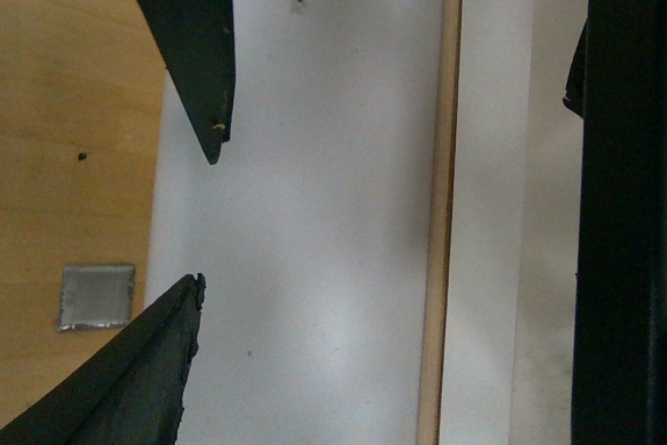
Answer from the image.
Query: How far off is the black handle at (635, 237) from the fingertips in each gripper direction? Measure in centimeters. Answer in JSON. Use signs: + is left and down and forward.
Result: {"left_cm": -4.3, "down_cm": -2.1, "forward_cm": -1.4}
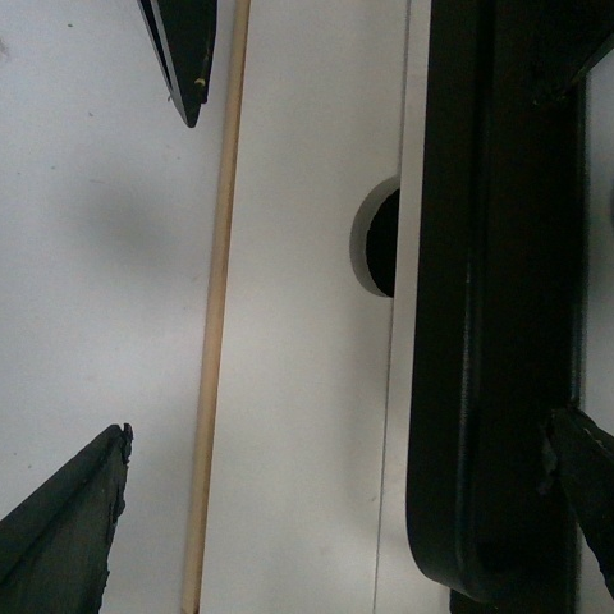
Query: How far off is the handle at (491, 321) from the fingertips in each gripper direction? Measure in centimeters. Answer in JSON. Count left and down and forward as positive.
Result: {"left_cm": -3.6, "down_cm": -1.6, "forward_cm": 1.3}
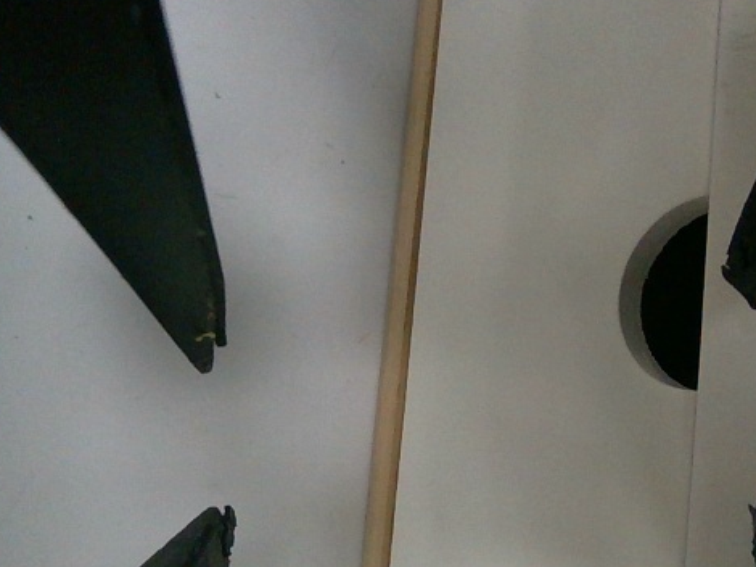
Query: How far off is the drawer at (751, 107) from the fingertips in each gripper direction? Measure in centimeters. Answer in JSON. Count left and down and forward as positive.
Result: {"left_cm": -5.4, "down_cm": -5.3, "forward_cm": 4.9}
